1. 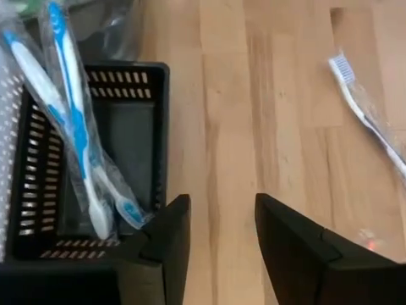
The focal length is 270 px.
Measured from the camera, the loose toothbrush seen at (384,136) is 10.8 inches away.
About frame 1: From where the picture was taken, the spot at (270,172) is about 10.4 inches away.
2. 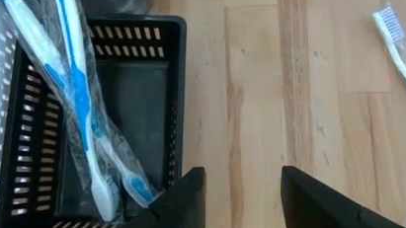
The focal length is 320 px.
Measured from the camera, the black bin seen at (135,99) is 10.3 inches away.
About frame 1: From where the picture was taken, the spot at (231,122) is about 10.6 inches away.
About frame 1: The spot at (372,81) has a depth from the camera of 11.3 inches.
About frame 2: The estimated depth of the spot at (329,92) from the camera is 10.4 inches.
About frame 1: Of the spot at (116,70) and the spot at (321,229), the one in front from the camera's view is the spot at (321,229).
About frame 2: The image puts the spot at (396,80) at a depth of 10.5 inches.
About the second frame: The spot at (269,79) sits 10.5 inches from the camera.
